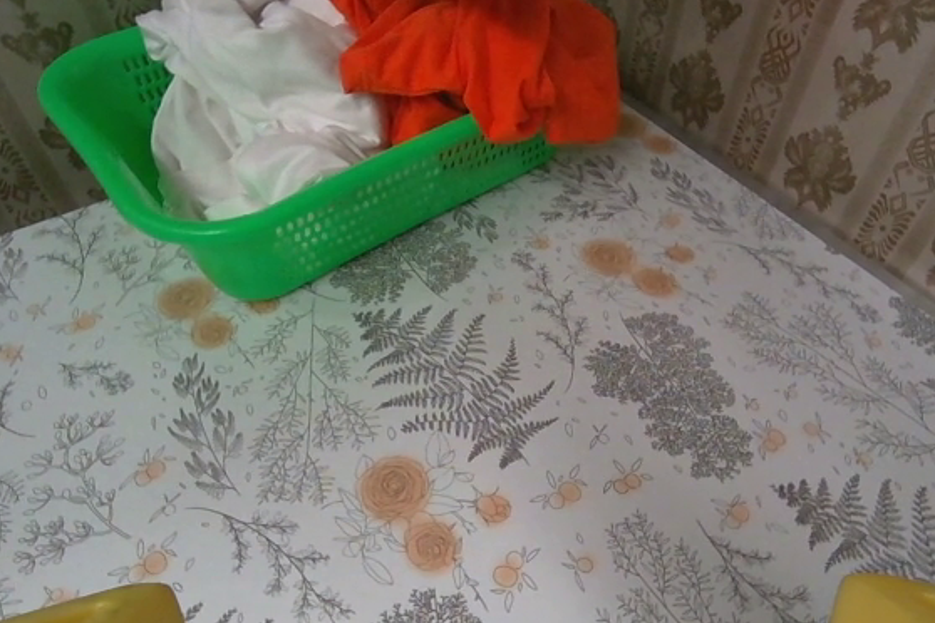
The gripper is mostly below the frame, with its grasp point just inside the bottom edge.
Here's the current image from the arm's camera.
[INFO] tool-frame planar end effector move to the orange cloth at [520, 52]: Right by 0.5 inches, then up by 2.9 inches.
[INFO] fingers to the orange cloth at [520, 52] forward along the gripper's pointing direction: 14.4 inches.
